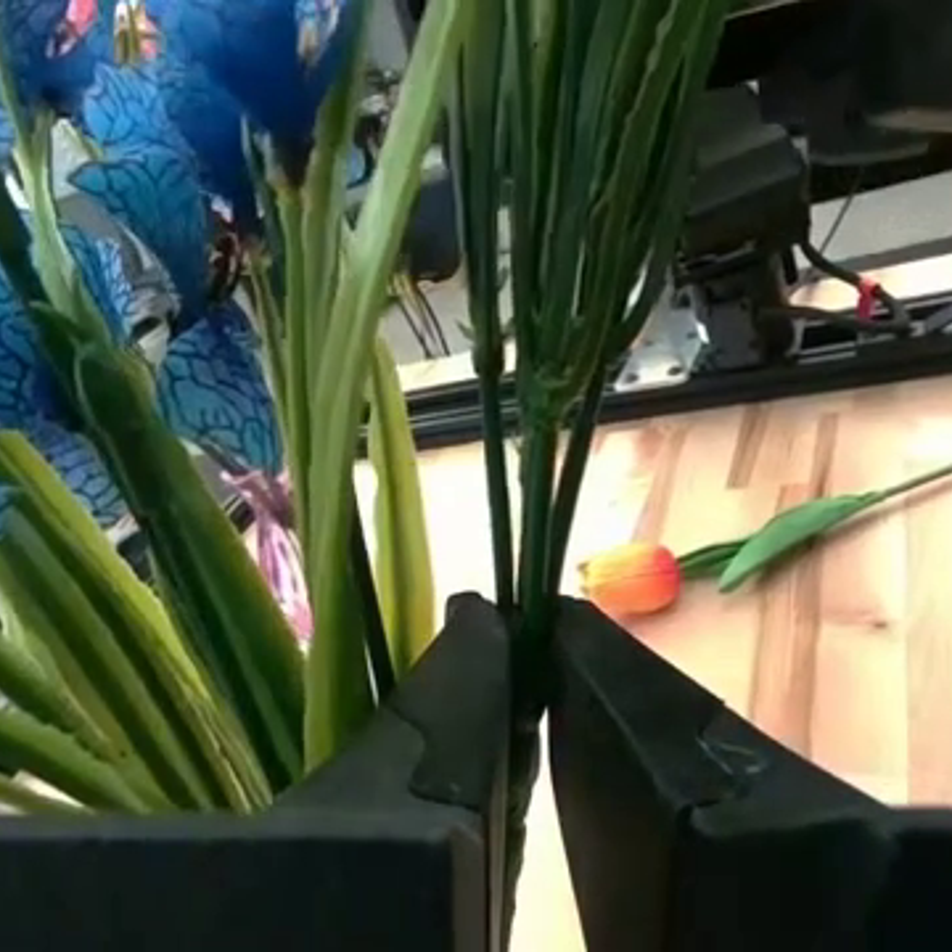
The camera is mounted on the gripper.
Input: Work out how long the orange bud is.
(A) 8.2 centimetres
(B) 4.4 centimetres
Output: B
Input: The orange bud — how wide is it in reality?
(A) 1.3 centimetres
(B) 3.1 centimetres
(C) 4.9 centimetres
(D) 2.0 centimetres
Output: B
Input: Give the depth of the orange bud relative to the camera.
(A) 21.4 centimetres
(B) 11.8 centimetres
(C) 6.5 centimetres
(D) 38.8 centimetres
Output: D
